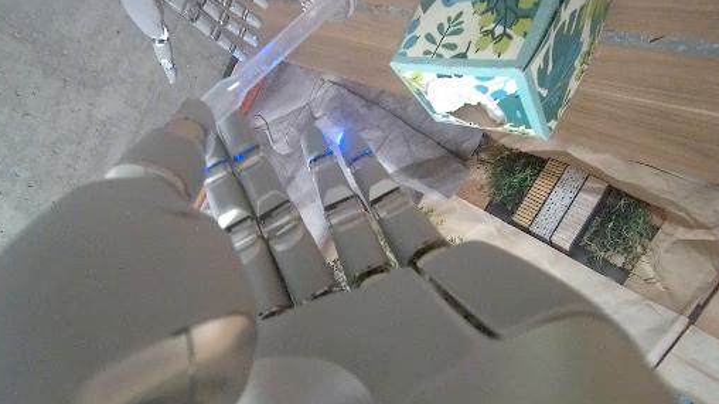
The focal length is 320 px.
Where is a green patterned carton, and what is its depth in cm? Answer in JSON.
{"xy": [494, 53], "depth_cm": 22.2}
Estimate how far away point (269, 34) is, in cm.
72.3
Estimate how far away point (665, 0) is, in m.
0.26
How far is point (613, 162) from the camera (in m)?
0.51
